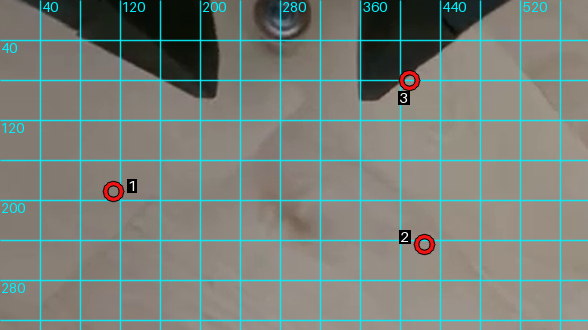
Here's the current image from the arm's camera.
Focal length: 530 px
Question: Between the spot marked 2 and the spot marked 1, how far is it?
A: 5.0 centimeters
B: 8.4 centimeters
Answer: B

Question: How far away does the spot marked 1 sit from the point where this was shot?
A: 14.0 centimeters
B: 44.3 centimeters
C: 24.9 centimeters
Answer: A

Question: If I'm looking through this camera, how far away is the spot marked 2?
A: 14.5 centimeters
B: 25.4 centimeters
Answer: A

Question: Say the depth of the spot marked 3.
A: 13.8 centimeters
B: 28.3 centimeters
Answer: A

